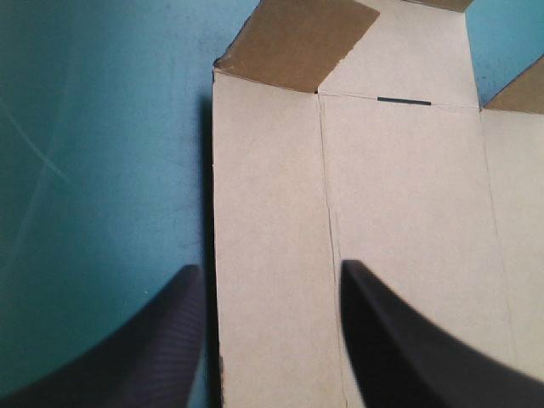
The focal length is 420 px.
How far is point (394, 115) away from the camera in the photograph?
1.295 feet

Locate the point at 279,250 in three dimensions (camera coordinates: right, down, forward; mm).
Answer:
(8, 52, 323)

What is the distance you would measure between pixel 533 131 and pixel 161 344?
50.0 cm

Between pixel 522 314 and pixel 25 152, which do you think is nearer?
pixel 25 152

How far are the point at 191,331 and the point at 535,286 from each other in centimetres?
42.5

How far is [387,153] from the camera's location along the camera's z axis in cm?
38.2

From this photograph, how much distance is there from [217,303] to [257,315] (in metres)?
0.033

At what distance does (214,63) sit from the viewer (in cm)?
32.3

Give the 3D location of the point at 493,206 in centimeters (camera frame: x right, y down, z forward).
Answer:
(22.1, 2.3, 41.7)

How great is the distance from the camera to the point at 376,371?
0.088 m

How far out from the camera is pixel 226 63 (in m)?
0.321

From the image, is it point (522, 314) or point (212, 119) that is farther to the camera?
point (522, 314)

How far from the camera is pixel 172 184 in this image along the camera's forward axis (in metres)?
0.304

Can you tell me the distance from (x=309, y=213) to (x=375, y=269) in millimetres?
74

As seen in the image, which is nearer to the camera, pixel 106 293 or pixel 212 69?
pixel 106 293

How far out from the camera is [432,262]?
0.374 meters

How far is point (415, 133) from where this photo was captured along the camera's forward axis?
399 millimetres
